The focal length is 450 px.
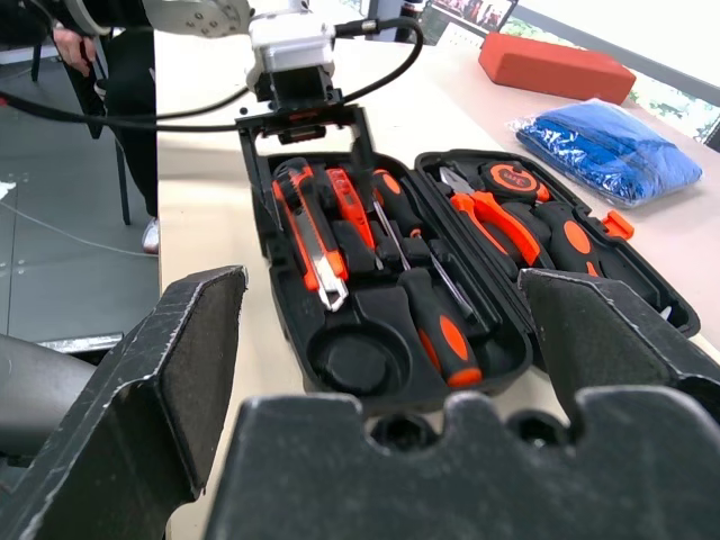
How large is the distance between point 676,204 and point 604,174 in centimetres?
10.6

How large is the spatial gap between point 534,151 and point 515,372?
36.6cm

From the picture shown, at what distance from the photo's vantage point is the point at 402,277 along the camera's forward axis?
0.964 ft

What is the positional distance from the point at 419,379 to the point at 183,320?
0.187m

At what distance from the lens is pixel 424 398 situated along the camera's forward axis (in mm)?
227

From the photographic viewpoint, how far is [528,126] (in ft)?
1.755

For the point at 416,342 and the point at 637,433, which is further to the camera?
the point at 416,342

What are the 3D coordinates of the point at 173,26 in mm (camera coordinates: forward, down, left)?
(321, -173, 134)

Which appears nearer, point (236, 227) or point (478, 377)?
point (478, 377)

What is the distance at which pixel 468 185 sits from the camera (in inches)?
15.83

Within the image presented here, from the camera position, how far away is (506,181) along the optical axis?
16.06 inches

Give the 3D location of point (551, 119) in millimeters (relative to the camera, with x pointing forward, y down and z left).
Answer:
(531, -173, -231)

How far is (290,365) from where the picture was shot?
0.838 feet

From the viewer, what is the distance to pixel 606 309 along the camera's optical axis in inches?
2.75

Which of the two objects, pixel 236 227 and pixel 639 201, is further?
pixel 639 201

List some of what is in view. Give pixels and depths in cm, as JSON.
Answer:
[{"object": "orange-black utility knife", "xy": [312, 232], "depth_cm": 30.7}]

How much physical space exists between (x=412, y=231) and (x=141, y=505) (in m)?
0.293

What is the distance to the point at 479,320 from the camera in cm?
28.8
